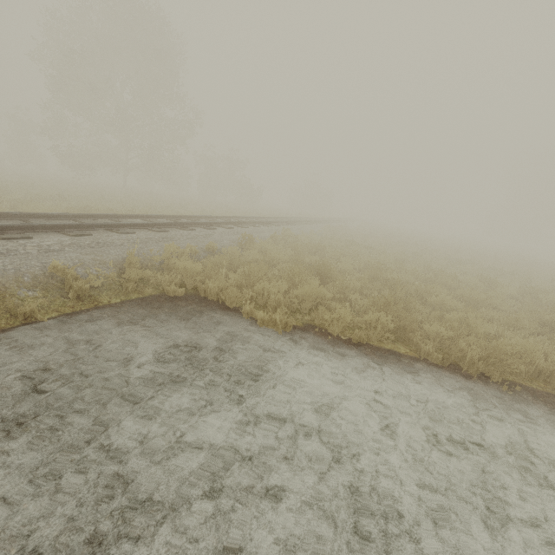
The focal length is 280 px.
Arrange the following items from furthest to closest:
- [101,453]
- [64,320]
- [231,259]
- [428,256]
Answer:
1. [428,256]
2. [231,259]
3. [64,320]
4. [101,453]

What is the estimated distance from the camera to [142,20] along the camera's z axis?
23.0 m

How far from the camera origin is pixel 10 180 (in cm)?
1866

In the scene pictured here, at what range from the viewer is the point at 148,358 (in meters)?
3.86

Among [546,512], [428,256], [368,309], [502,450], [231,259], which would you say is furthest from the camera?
[428,256]

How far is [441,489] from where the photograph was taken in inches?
109

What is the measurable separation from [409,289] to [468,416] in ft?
12.9

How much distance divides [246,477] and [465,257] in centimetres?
2136

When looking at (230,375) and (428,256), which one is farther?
(428,256)

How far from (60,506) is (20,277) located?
3846 millimetres

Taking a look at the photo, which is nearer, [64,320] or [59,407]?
[59,407]

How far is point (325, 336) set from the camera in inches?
204

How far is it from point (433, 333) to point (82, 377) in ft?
17.9

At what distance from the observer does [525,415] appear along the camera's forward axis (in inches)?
156

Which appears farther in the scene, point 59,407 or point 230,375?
point 230,375

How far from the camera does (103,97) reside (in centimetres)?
2302

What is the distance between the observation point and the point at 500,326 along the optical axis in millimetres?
6219

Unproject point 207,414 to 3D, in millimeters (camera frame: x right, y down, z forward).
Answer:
(-791, 1548, 3145)

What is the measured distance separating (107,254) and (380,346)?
6.01 meters

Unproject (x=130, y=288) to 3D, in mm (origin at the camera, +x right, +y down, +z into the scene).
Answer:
(-2868, 211, 5414)

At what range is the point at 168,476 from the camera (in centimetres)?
245

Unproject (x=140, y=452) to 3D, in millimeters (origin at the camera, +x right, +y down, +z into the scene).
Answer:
(-1288, 1637, 2600)
